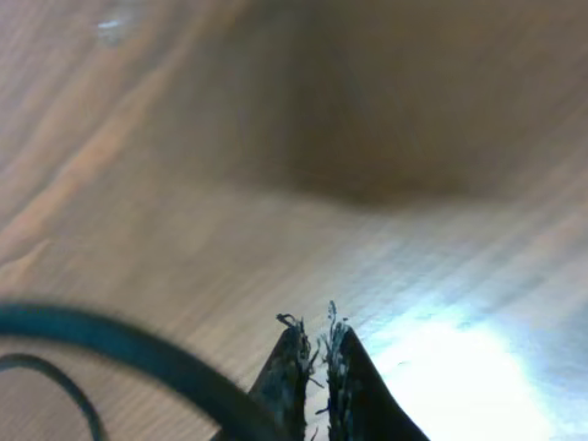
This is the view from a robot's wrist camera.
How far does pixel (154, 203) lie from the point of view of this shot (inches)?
7.7 inches

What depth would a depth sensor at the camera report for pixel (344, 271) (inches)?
6.7 inches

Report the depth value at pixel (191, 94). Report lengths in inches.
7.2 inches

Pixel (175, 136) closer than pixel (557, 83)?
no

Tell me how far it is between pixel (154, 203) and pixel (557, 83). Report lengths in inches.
7.0 inches

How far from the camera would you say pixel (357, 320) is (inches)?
6.8 inches

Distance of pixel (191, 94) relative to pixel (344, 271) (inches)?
4.2 inches

